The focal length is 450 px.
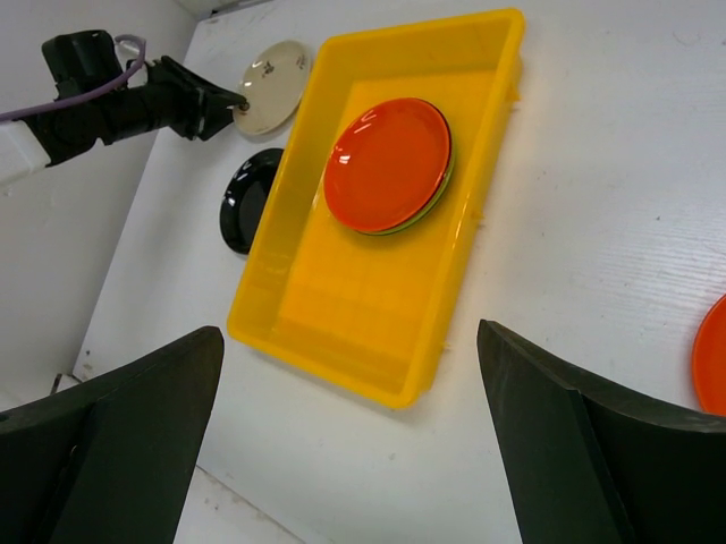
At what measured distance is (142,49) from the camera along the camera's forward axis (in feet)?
2.02

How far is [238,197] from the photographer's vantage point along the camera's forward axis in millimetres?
624

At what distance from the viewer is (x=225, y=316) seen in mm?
595

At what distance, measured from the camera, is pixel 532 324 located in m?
0.38

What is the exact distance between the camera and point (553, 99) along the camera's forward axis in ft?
1.38

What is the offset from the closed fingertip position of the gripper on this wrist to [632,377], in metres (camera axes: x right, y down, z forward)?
(0.205, 0.058, 0.182)

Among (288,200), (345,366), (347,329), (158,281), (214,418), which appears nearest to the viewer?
(345,366)

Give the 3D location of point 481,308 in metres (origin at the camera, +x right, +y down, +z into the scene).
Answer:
(0.106, 0.031, 0.408)

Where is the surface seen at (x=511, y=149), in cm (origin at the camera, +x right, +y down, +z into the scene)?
(14.1, -12.2, 43.1)

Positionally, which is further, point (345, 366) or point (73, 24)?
point (73, 24)

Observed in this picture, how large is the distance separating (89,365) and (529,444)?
833 mm

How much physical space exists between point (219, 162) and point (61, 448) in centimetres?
67.5

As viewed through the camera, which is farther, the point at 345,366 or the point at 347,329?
the point at 347,329

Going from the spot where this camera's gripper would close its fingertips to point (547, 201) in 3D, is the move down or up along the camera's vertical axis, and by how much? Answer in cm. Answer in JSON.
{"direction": "up", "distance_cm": 8.6}

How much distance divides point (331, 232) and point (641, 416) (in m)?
0.47

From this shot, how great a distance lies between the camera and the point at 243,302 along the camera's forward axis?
0.50 metres

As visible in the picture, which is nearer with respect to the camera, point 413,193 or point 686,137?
point 686,137

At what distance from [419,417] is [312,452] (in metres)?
0.13

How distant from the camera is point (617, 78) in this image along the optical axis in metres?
0.39

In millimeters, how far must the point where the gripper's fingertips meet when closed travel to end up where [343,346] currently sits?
333

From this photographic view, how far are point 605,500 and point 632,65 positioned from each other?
0.43 m

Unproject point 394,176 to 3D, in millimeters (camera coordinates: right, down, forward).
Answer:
(31, -104, 473)

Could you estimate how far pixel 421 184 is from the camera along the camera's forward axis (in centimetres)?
44.9

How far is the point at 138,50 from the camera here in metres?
0.62

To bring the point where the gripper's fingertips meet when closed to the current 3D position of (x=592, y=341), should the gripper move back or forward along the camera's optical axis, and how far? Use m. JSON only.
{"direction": "forward", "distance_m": 0.203}

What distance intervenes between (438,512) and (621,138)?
35.6cm

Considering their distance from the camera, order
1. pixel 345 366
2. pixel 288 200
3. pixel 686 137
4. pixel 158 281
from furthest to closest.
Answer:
pixel 158 281
pixel 288 200
pixel 345 366
pixel 686 137
